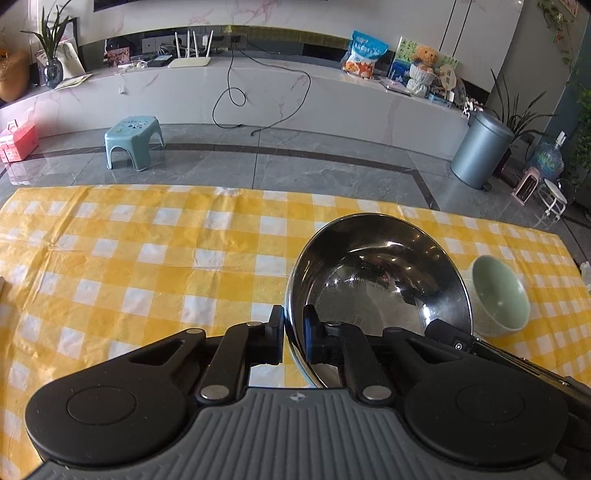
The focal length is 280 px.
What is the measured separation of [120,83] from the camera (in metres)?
0.948

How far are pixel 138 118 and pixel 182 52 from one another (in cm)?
45.0

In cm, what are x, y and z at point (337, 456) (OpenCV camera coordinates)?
(0.8, 3.9, 4.0)

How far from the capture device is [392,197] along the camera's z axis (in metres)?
1.044

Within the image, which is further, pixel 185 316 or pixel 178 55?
pixel 178 55

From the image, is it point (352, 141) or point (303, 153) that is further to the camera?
point (352, 141)

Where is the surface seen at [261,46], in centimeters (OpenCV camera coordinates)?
(-17.9, -102.3, 113.3)

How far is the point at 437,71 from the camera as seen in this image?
44.47 inches

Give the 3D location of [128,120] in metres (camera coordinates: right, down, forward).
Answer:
(-0.697, -0.522, 0.903)

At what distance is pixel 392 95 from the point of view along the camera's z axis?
111.9 cm

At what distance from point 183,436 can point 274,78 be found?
127.9 centimetres

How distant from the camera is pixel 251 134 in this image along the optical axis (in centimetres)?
117.9

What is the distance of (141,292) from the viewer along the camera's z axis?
232mm

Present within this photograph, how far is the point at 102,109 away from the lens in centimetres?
101.7

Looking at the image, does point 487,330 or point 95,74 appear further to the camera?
point 95,74

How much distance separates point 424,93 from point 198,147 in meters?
1.167

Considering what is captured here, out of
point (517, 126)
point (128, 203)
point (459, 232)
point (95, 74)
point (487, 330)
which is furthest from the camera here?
point (517, 126)

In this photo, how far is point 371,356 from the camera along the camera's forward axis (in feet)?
0.255

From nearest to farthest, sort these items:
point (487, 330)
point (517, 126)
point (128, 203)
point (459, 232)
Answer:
1. point (487, 330)
2. point (128, 203)
3. point (459, 232)
4. point (517, 126)

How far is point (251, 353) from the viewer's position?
3.75 inches

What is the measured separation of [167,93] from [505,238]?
136.2 centimetres

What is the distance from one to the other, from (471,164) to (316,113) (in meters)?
0.852

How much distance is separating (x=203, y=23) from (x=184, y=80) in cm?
36.6
